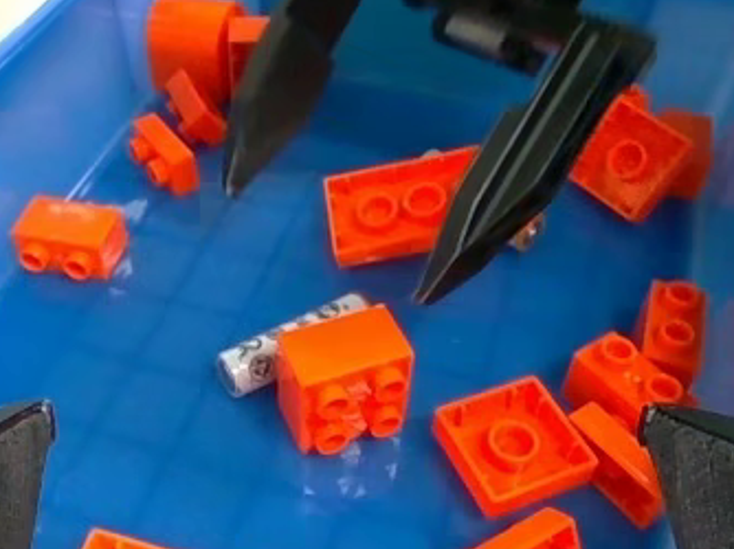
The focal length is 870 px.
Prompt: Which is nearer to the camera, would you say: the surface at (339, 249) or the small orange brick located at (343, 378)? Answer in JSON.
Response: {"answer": "small orange brick located at (343, 378)"}

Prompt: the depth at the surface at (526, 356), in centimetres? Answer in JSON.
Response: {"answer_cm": 25}

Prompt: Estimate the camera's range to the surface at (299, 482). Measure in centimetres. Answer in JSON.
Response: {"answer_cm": 21}

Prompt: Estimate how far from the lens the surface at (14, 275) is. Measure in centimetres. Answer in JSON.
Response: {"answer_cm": 26}

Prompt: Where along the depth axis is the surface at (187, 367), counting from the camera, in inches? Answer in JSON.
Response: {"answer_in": 9}

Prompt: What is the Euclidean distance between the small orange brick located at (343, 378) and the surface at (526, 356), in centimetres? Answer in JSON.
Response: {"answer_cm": 7}

